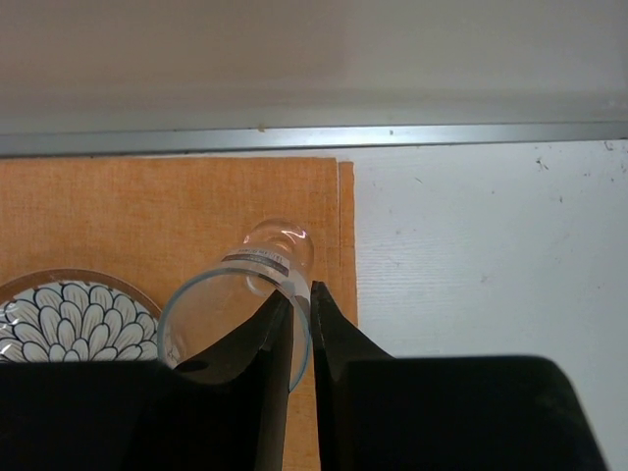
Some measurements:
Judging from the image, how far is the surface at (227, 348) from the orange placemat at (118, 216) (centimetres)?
31.4

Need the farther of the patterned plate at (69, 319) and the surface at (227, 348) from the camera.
patterned plate at (69, 319)

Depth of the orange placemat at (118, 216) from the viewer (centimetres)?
34.9

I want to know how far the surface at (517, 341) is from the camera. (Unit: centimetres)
37.2

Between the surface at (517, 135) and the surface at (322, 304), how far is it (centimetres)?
37.6

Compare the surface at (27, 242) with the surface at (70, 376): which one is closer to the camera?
surface at (70, 376)

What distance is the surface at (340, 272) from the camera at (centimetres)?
34.9

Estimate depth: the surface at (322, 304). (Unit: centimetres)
11.4

